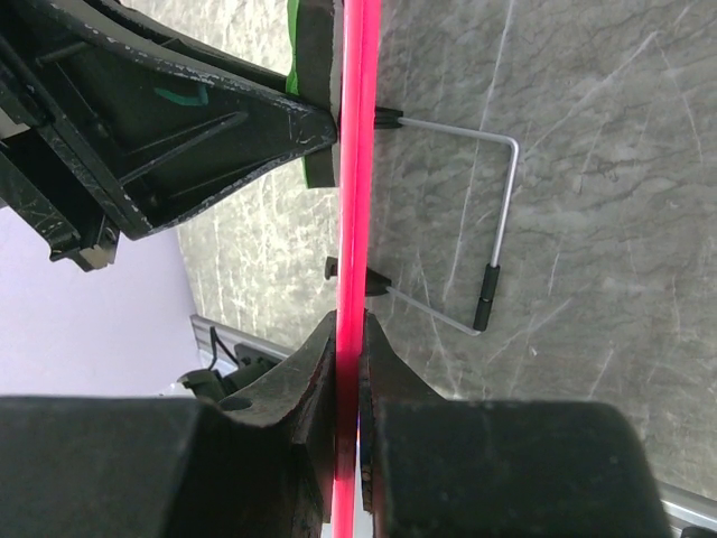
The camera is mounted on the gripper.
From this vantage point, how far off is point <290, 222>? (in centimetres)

50.8 cm

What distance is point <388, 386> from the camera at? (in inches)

3.3 in

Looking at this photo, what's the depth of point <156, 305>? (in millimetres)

819 mm

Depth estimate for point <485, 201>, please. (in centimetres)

31.4 cm

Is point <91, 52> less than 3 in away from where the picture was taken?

no

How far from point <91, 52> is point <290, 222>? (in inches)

15.0 in

